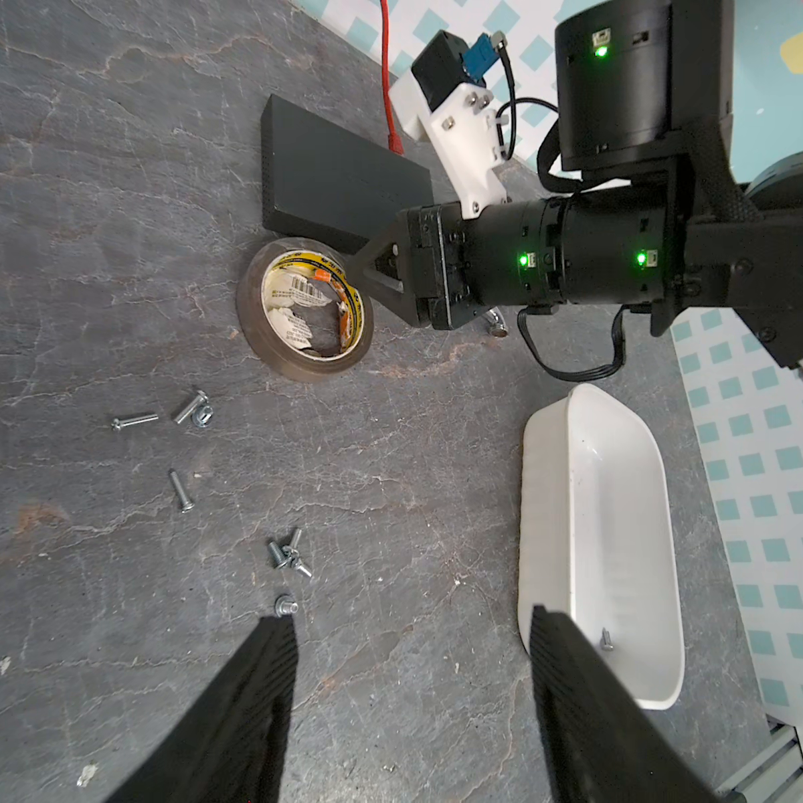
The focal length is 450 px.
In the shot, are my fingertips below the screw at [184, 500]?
yes
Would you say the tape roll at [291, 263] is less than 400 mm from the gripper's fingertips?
yes
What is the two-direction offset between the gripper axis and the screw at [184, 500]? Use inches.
left 4.9 in; down 3.1 in
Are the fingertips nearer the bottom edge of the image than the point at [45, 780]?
no
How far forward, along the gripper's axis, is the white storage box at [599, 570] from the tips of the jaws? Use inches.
approximately 10.5 in
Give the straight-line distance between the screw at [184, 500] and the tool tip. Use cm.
approximately 20.2 cm
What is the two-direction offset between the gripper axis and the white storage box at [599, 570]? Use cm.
right 19.7 cm; down 27.1 cm
